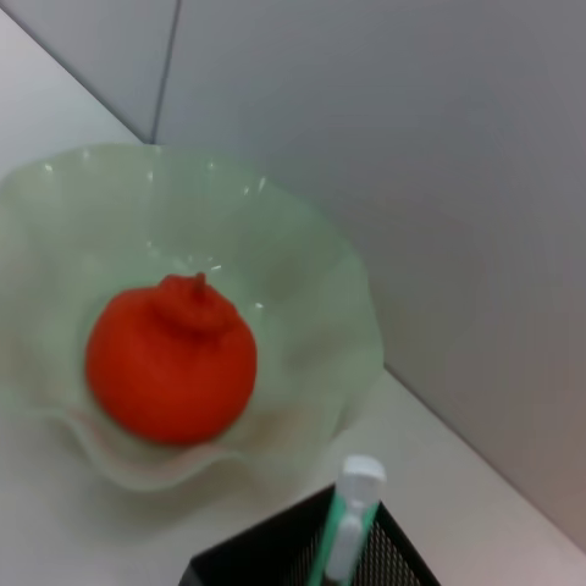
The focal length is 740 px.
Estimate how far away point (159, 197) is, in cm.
43.8
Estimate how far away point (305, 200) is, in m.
0.428
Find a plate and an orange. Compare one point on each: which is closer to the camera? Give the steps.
Plate: at (342, 311), depth ≈ 39.9 cm
Orange: at (171, 361), depth ≈ 34.3 cm
Comparison: 34.3 < 39.9
Closer to the camera: orange
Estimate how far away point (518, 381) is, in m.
0.384
